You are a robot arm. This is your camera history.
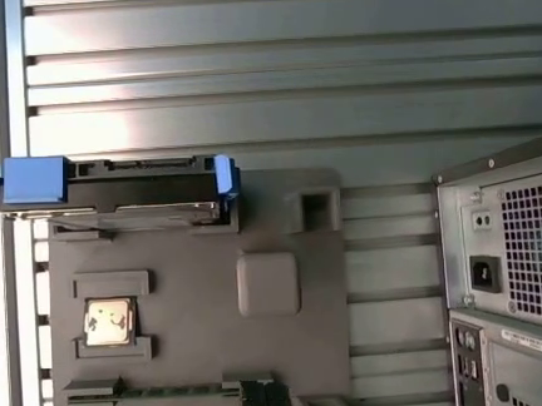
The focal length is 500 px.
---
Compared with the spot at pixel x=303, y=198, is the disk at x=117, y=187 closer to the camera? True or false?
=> True.
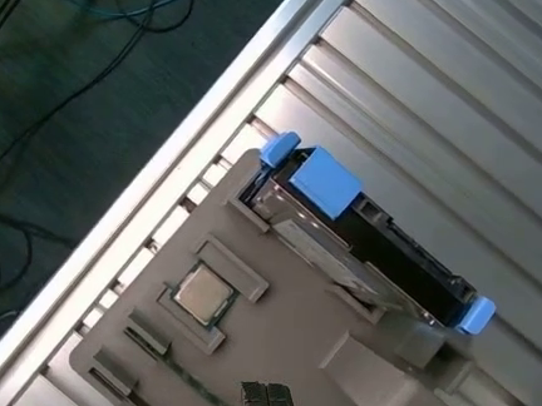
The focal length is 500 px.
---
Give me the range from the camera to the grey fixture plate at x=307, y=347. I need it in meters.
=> Roughly 0.357 metres from the viewpoint.
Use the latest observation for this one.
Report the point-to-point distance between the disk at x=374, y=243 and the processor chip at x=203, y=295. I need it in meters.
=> It comes to 0.163 metres.
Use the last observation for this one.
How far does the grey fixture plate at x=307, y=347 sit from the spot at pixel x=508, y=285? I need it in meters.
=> About 0.160 metres apart.
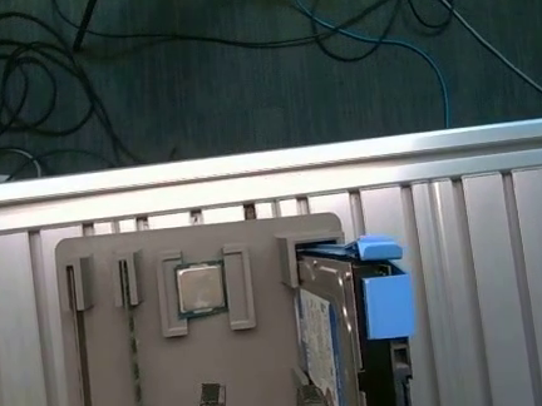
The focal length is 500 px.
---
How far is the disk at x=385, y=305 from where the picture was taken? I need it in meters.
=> Its depth is about 0.212 metres.
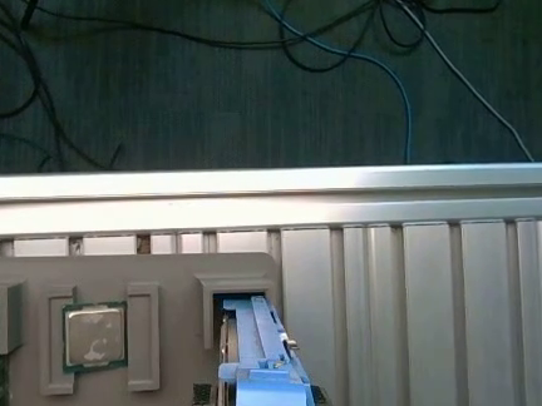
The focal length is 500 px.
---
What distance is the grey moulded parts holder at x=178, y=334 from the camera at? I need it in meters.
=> Maybe 0.280 metres.
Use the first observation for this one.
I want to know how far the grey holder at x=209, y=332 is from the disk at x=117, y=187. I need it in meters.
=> I get 0.178 metres.
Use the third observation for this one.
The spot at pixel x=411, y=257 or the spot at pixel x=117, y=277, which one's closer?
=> Closer: the spot at pixel x=117, y=277
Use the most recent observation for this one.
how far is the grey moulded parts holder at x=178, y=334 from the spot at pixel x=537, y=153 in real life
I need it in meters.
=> Roughly 1.293 metres in a straight line.
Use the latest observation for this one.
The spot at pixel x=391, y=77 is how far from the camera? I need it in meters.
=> Depth: 1.261 metres.
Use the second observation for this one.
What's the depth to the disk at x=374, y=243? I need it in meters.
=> It's about 0.218 metres away.
